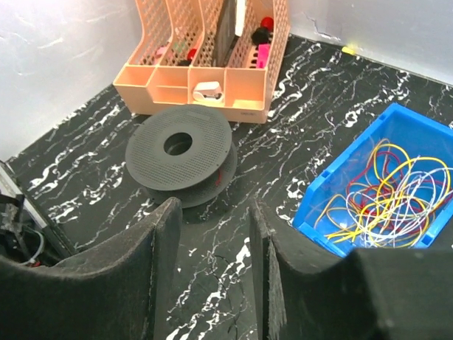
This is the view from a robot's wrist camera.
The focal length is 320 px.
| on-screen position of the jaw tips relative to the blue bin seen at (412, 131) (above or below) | Below. |
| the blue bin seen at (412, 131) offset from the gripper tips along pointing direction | 26cm. |
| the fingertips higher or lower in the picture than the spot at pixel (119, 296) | Higher. |
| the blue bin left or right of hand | Right. |
